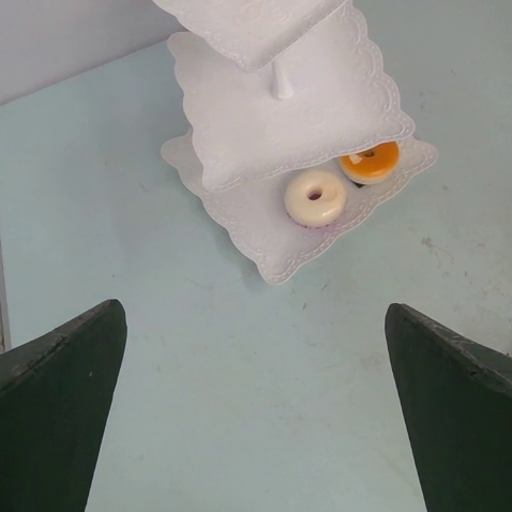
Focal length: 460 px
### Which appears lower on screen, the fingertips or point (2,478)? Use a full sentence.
Point (2,478) is lower in the shot.

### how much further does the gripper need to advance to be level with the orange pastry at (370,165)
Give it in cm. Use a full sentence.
Ignoring sideways offset, the orange pastry at (370,165) is ahead of the fingertips along the gripper's axis by 32.2 centimetres.

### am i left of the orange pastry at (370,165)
Yes.

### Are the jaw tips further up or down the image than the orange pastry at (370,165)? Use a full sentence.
The jaw tips are further down in the image.

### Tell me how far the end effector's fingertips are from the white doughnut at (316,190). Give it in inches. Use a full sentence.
From the end effector fingertips to the white doughnut at (316,190) it is 15.1 inches.

